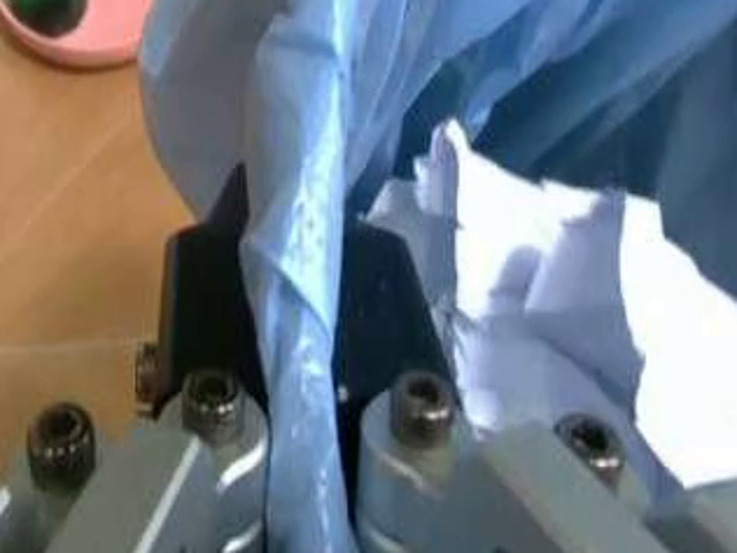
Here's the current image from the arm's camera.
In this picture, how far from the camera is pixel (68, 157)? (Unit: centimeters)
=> 60.1 centimetres
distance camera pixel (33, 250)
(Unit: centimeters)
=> 55.8 centimetres
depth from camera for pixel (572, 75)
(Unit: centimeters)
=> 21.3 centimetres
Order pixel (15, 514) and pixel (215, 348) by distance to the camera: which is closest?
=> Pixel (15, 514)
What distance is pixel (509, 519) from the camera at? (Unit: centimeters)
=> 8.1 centimetres
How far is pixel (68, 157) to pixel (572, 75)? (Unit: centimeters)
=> 49.5 centimetres
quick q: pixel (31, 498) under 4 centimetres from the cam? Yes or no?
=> No
